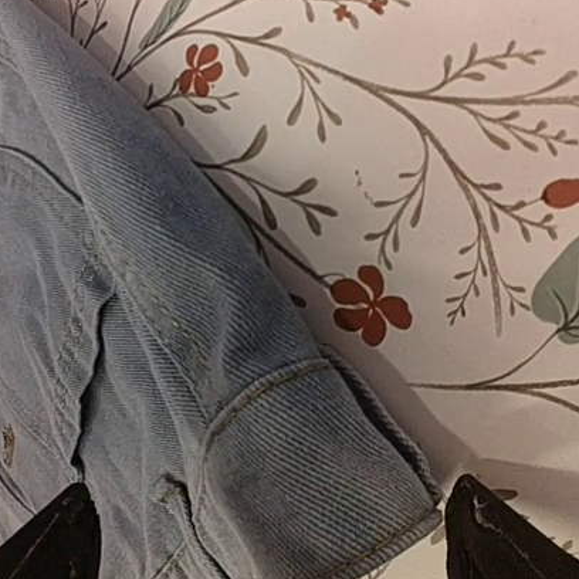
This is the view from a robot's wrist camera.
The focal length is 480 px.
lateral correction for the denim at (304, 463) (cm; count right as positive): 0.7
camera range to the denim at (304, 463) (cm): 9.3
